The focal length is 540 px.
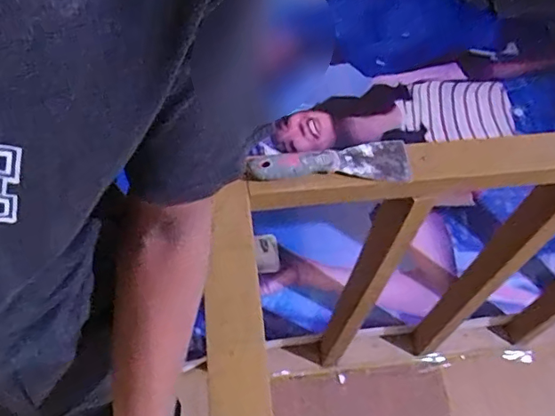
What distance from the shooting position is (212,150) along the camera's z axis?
1.161ft

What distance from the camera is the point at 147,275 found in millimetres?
420

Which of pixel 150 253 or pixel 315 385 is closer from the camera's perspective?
pixel 150 253

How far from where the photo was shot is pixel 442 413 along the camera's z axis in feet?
4.647

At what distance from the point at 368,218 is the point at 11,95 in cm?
135.4

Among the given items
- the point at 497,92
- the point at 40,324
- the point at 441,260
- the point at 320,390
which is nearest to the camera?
the point at 40,324

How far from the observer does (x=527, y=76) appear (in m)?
2.234

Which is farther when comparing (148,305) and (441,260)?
(441,260)

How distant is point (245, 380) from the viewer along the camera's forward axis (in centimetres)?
53.7

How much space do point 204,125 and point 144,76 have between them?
81 millimetres

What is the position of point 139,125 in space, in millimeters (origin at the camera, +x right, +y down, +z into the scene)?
(-73, -44, 285)

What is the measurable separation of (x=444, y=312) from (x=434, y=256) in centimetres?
19.8

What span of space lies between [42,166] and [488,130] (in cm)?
192.8

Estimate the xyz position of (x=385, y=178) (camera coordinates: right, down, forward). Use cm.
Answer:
(13.5, -3.7, 66.8)

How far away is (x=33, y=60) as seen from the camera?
0.215 meters

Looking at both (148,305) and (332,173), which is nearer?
(148,305)

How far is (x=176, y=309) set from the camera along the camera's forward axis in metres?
0.427

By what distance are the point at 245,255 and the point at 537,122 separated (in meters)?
1.814

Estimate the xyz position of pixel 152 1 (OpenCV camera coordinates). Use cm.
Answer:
(-5.2, -8.6, 22.2)

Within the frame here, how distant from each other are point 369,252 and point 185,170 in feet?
2.188

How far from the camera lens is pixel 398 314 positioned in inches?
62.64

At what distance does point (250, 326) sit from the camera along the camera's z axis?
561mm

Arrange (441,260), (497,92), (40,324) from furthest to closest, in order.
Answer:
(497,92), (441,260), (40,324)
